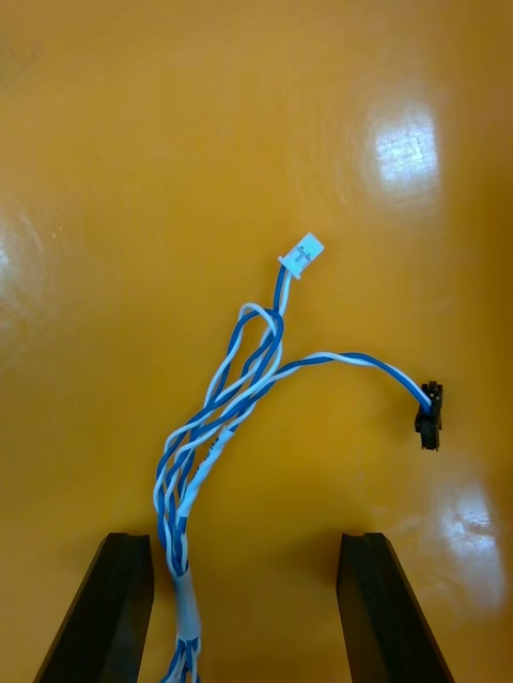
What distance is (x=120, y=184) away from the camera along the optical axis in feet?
0.282

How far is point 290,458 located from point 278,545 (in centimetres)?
2.3

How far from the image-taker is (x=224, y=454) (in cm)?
9.7

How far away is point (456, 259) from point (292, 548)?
77 millimetres

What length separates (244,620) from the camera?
106 mm

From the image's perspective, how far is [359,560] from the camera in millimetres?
90

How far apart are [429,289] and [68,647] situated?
9.6cm

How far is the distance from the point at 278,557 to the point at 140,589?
33 millimetres

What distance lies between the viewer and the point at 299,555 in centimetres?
10.3

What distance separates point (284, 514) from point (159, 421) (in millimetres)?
38

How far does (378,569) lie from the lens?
8.7 cm

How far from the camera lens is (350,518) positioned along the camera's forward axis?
0.102m

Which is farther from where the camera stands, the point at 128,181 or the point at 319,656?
the point at 319,656

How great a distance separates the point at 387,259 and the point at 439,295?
14 millimetres

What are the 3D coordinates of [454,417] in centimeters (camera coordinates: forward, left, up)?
(9.8, -4.8, -1.8)

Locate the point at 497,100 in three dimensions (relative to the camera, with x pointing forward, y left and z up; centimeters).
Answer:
(8.5, -5.1, 4.9)

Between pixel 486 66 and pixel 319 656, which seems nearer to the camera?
pixel 486 66

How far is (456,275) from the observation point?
9.1cm

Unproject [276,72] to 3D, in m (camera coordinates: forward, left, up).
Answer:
(0.083, -0.006, 0.053)

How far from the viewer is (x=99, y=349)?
0.092 m
